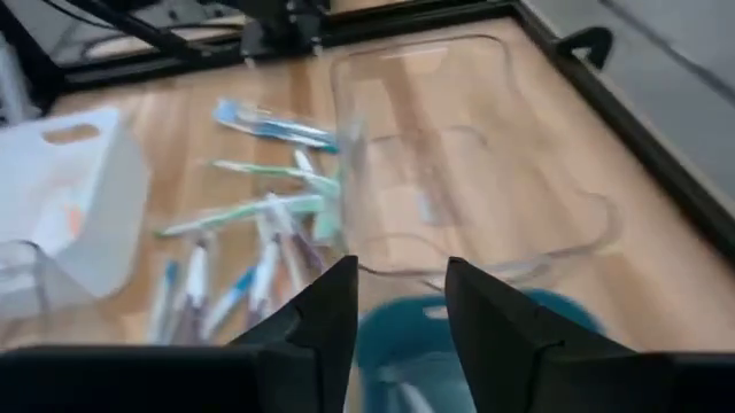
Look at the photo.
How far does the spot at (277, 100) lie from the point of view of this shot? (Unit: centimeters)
51.1 centimetres
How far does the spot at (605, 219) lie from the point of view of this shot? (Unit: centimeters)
34.1 centimetres
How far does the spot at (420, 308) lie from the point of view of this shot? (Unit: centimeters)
23.2 centimetres
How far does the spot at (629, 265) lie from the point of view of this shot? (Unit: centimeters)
31.1 centimetres
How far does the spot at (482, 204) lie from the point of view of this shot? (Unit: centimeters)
36.6 centimetres
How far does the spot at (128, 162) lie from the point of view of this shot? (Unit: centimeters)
38.8 centimetres
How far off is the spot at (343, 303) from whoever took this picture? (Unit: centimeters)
7.7 centimetres
